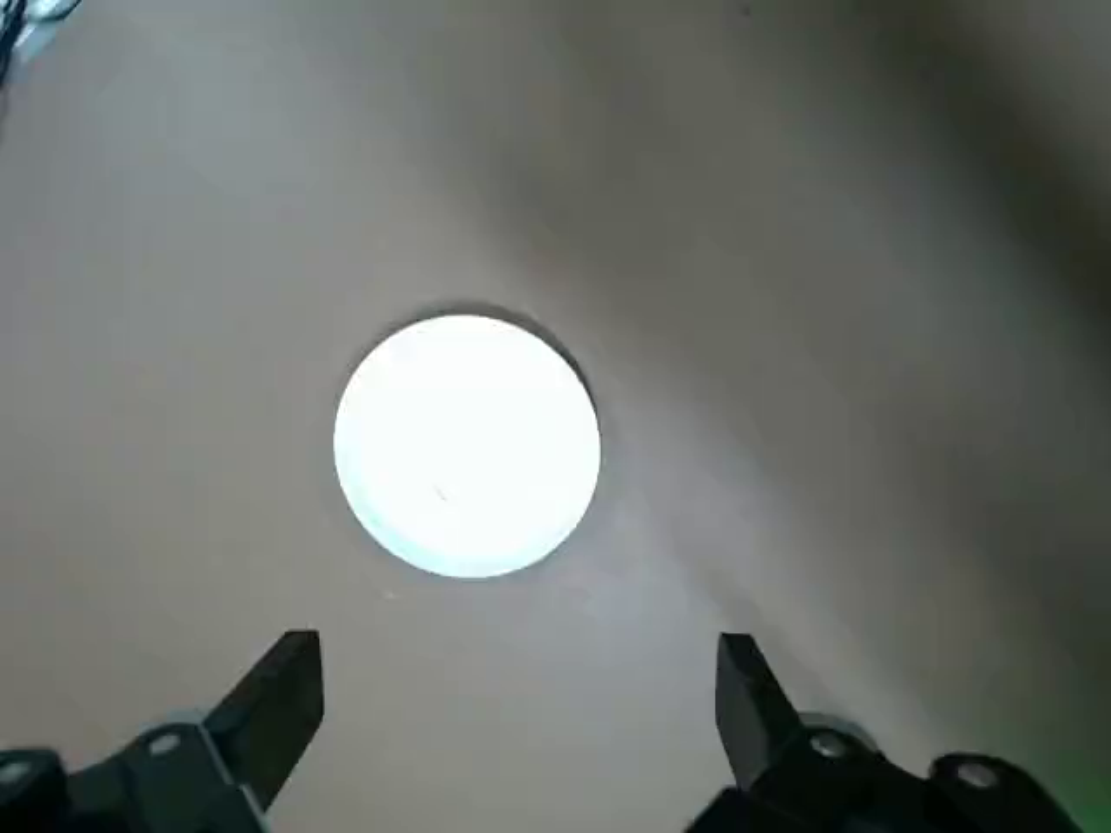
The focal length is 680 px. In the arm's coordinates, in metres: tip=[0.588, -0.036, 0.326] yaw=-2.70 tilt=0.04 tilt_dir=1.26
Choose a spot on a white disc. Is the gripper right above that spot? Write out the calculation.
White disc: at (469, 443)
Going straight down, the gripper lands at: (565, 428)
Offset right in the image: about -0.070 m
Offset up in the image: about -0.011 m
Image right, in the arm's axes = (cos(yaw), sin(yaw)) = (cos(-2.70), sin(-2.70)) = (-0.904, -0.427)
Image up, in the arm's axes = (-sin(yaw), cos(yaw)) = (0.427, -0.904)
Move = offset right * image right + offset up * image up = -0.070 * (-0.904, -0.427) + (-0.011) * (0.427, -0.904) = (0.059, 0.040) m
Target = tip + move = (0.588, -0.036) + (0.059, 0.040) = (0.647, 0.004) m
Length of the move = sqrt(0.059^2 + 0.040^2) = 0.071 m
Lined up (within 0.02 m)? 0.071 >= 0.02, so no
